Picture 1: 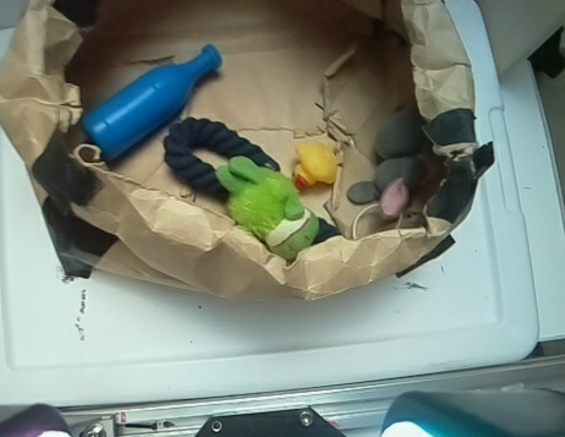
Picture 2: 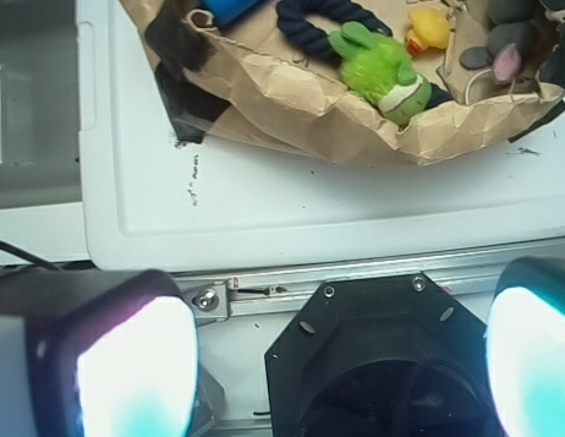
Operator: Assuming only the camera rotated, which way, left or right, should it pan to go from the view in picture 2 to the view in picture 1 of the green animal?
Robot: right
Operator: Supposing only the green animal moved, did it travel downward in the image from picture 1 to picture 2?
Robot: no
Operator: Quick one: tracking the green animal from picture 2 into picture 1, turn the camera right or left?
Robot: left
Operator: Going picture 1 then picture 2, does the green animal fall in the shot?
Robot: no
